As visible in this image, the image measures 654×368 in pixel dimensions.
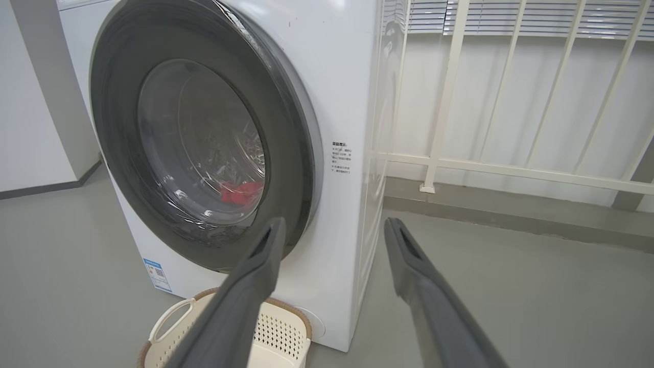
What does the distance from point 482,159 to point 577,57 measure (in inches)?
19.69

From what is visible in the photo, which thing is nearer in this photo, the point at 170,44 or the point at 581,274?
the point at 170,44

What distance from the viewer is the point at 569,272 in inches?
30.59

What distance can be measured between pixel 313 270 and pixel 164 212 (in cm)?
33.6

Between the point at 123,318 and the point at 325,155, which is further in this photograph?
the point at 123,318

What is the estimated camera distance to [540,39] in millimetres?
902

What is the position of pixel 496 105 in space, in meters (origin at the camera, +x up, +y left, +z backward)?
(0.319, -0.711, -1.014)

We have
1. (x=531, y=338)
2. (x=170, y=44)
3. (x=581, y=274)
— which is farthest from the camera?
(x=581, y=274)

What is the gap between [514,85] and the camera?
0.986 metres

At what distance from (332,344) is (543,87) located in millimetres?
1200

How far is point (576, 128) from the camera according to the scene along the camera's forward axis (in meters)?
0.974

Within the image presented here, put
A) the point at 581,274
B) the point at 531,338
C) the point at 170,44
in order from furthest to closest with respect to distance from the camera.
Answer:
the point at 581,274
the point at 531,338
the point at 170,44

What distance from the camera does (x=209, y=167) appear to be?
22.73 inches

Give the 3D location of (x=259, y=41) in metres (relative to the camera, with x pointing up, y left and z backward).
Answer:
(0.175, 0.081, -0.307)

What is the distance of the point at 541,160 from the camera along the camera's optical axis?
1062mm

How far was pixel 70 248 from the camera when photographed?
93.6 cm

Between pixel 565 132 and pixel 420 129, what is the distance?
1.899 ft

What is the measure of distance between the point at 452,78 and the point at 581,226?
2.514ft

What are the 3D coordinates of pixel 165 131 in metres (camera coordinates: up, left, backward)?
(0.109, 0.342, -0.528)

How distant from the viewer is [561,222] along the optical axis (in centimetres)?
94.9

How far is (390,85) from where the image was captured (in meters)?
0.505

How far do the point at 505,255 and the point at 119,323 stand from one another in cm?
120.6

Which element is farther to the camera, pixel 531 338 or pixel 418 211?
pixel 418 211
